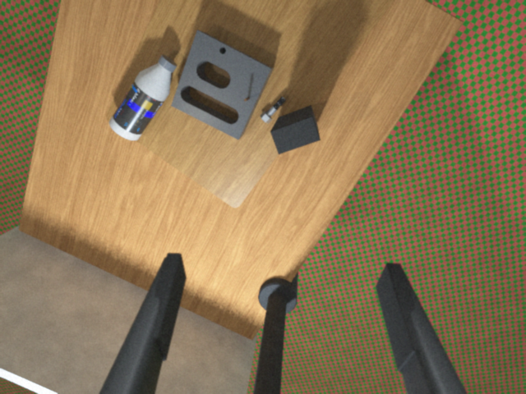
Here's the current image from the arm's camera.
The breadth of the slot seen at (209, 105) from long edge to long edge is 3cm.
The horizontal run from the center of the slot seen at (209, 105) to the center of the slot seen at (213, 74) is 5cm.
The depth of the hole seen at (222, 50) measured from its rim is 2cm.
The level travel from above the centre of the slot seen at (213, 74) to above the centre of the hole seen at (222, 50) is 4cm.
